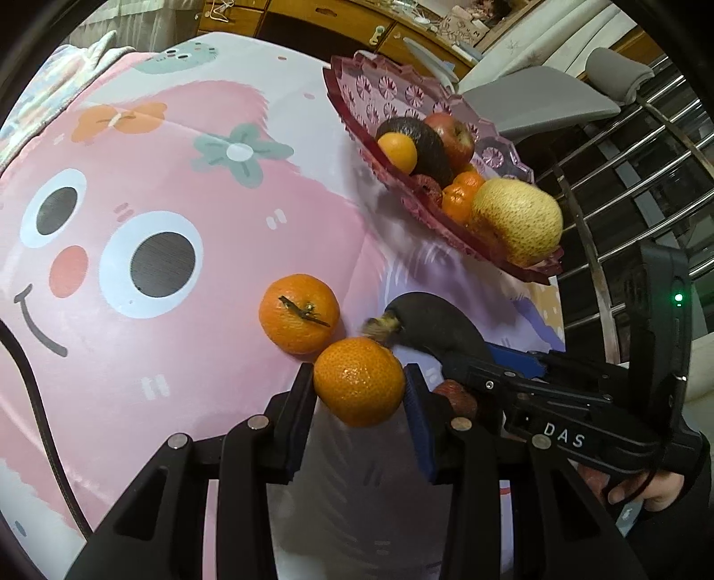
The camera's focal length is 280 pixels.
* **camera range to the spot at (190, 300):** 128 mm
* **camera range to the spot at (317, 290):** 129 mm
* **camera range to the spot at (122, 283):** 111 mm
